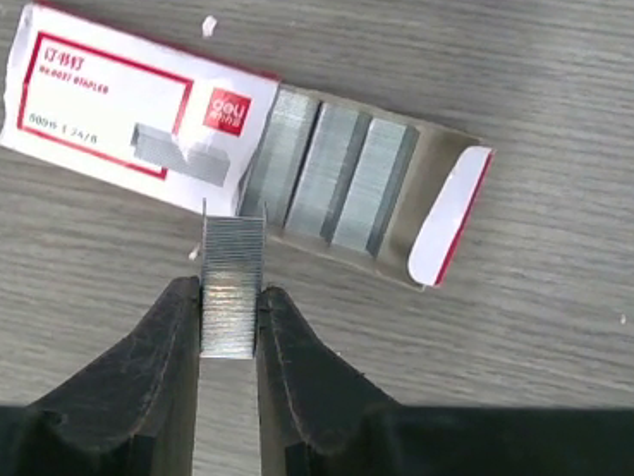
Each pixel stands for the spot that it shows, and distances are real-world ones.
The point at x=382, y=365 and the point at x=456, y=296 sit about 28 mm from each other.
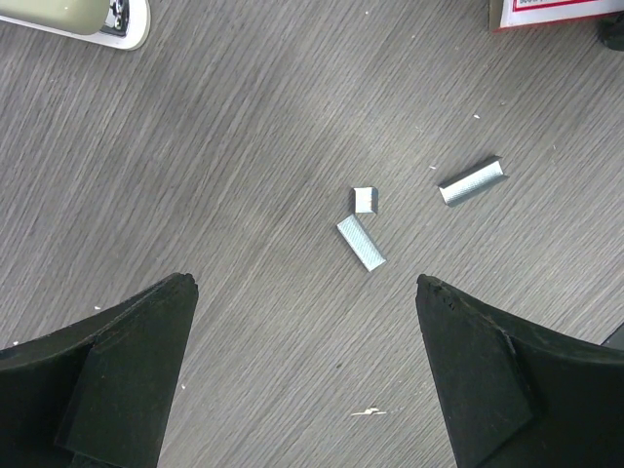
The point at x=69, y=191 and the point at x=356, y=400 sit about 215 mm from each other.
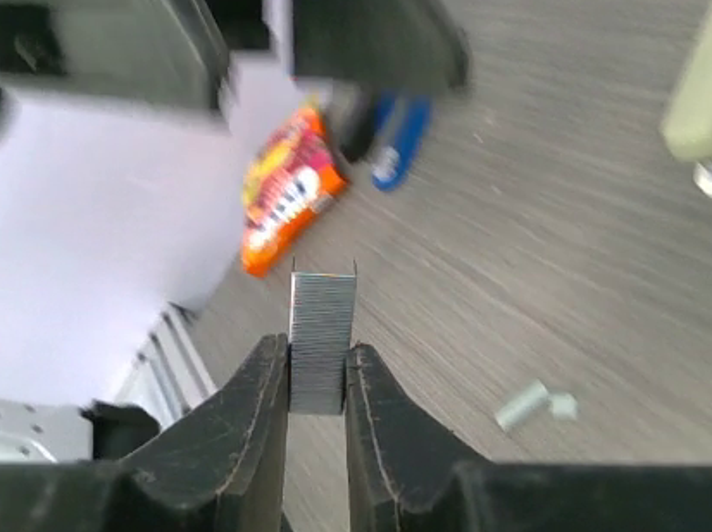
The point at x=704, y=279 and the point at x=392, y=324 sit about 219 mm from each other.
